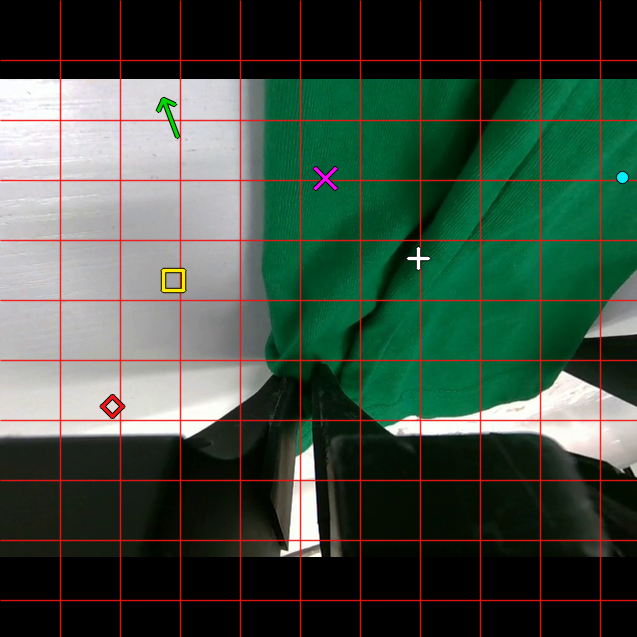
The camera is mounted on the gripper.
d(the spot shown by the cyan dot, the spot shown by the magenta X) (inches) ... 4
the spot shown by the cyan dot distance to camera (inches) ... 5
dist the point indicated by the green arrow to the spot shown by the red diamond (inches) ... 4
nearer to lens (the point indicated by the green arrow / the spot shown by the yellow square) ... point indicated by the green arrow
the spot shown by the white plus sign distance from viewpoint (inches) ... 4
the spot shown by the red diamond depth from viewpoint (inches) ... 6
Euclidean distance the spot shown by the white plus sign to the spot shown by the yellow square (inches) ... 3
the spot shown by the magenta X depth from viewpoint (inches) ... 4
